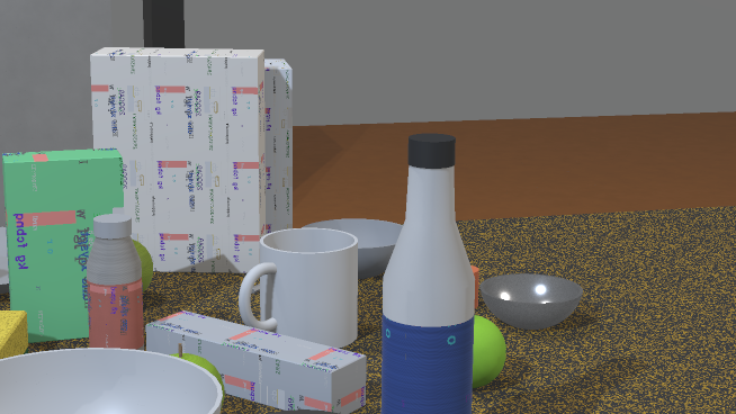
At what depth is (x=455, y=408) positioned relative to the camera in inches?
33.90

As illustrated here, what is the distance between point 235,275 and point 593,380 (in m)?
0.428

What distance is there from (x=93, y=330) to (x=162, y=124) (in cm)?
30.0

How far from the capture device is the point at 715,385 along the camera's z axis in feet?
3.481

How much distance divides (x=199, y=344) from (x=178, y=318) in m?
0.052

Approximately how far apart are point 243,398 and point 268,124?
1.423 ft

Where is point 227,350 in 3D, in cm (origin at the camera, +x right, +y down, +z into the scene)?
(-10.7, 11.0, 102.7)

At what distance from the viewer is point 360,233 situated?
140.7 cm

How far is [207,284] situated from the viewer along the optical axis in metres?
1.319

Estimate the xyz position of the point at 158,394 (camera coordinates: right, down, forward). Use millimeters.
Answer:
(-142, 126, 906)

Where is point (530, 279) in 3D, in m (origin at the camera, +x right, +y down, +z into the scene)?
(0.152, 0.068, 1.246)

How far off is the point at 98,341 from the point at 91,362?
0.168 meters

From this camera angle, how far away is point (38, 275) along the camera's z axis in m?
1.137

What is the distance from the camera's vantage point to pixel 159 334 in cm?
106.7

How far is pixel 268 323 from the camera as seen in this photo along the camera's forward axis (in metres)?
1.129

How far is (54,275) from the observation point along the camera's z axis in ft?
3.743

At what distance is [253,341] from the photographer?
40.74 inches
